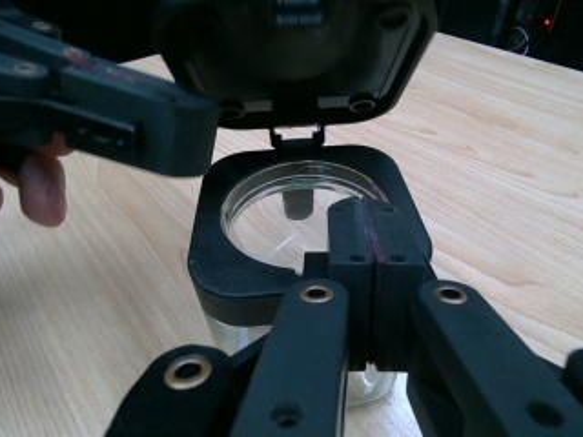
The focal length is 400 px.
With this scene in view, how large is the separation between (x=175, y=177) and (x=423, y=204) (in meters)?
0.183

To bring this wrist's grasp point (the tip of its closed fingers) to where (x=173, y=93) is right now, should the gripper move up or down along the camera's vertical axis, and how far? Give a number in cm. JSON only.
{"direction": "up", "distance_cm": 4.1}

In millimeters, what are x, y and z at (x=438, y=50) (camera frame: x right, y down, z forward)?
(181, -208, 472)

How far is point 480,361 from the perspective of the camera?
0.178 feet

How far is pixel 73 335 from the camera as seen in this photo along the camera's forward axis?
0.656ft

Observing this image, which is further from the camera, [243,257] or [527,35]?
[527,35]

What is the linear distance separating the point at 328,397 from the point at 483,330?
0.028 metres

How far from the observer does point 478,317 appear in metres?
0.064

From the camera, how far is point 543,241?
0.224 meters

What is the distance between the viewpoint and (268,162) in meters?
0.152

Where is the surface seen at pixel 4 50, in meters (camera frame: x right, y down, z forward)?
(-0.082, -0.049, 0.121)

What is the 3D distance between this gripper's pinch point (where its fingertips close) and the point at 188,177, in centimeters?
5.3

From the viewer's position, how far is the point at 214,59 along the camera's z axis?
3.98 inches

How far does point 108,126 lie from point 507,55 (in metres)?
0.494

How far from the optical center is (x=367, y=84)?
0.131 m

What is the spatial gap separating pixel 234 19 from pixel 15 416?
0.596ft

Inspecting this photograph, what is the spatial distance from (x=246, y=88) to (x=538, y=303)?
17.6 cm

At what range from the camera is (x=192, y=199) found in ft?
0.901

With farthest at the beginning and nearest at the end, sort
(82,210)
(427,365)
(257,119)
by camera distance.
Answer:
1. (82,210)
2. (257,119)
3. (427,365)

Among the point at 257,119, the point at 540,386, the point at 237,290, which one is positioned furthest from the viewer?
the point at 257,119

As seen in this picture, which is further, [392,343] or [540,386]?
[392,343]

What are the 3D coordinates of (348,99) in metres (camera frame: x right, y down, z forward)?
(0.020, -0.042, 0.138)

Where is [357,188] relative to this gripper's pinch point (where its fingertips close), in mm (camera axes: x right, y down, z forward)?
(6, -18, 39)

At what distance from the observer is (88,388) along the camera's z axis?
17.9 cm

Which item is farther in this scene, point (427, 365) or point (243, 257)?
point (243, 257)

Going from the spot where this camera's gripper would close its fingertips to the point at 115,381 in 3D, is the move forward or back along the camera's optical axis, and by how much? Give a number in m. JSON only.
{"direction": "forward", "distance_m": 0.069}

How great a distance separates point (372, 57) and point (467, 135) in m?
0.236
